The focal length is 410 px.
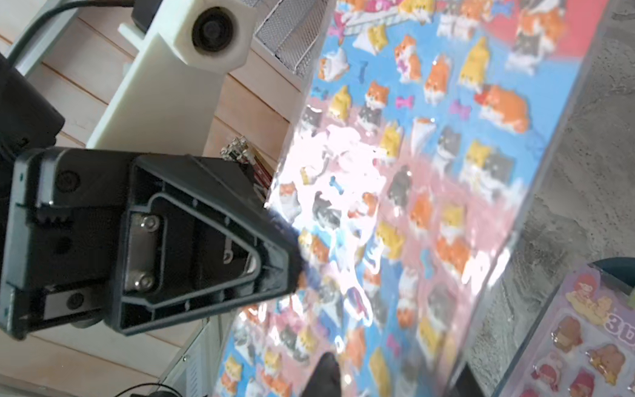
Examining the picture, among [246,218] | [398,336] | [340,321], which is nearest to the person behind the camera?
[398,336]

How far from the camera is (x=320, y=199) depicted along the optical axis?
0.144 meters

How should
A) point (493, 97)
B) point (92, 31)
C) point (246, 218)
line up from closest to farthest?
1. point (493, 97)
2. point (246, 218)
3. point (92, 31)

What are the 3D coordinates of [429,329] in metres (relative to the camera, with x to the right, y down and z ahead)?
(0.027, 0.029, 0.098)

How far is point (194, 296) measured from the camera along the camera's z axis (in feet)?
0.551

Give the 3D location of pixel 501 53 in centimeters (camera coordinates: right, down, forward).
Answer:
(4.2, -3.1, 8.5)

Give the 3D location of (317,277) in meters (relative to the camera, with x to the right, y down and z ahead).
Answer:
(0.001, 0.024, 0.142)

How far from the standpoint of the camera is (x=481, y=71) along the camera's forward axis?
0.295ft

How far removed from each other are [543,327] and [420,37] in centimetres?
20.2

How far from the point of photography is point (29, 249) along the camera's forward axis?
16.5 centimetres

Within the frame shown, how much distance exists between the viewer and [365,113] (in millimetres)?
129

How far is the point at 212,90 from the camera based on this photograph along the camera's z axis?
190mm

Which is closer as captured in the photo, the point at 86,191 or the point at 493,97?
the point at 493,97

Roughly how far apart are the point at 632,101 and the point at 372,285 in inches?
13.75

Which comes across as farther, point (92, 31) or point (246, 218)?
point (92, 31)

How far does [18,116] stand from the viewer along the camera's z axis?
0.210m

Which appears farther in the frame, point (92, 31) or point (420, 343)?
point (92, 31)

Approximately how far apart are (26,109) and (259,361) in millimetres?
152

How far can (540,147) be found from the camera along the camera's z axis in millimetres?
74

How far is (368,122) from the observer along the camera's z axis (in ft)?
0.419

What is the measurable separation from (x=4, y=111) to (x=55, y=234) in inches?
2.97

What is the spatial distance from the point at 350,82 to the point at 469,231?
68 mm

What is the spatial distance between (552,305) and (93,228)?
0.238 metres
